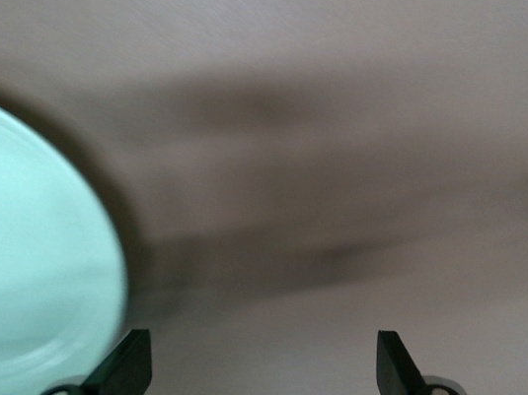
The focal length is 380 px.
Q1. What left-right shift would put the TCP in line with the mint-green plate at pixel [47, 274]?
A1. left 4.8 in

Q2. Forward gap along the approach axis between gripper tips and the mint-green plate?
A2. about 1.7 in

Q3. vertical offset, wrist-cam image, gripper line to the mint-green plate
A3. up 0.6 in

